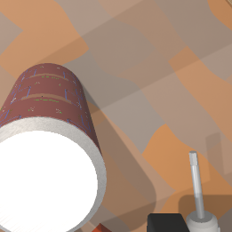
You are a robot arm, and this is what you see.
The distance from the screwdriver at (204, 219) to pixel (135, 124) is 9.0cm.
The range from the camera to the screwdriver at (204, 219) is 29.4cm.
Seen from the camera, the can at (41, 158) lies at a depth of 13.4cm.
